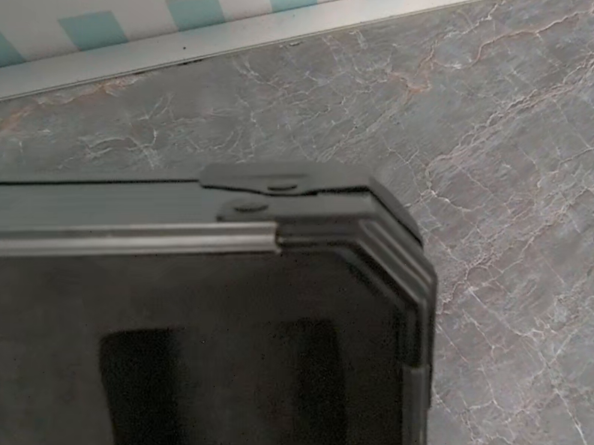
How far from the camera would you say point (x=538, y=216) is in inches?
Around 10.0 in.
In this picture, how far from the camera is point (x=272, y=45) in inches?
Around 12.2 in.
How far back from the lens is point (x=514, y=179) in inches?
Around 10.4 in.
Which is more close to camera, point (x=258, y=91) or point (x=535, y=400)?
Point (x=535, y=400).
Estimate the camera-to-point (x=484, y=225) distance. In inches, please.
Around 10.1 in.
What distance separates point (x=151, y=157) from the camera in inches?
Around 11.6 in.
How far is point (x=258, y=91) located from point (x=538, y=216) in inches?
Around 6.8 in.
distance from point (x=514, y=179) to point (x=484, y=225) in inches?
Around 1.3 in.
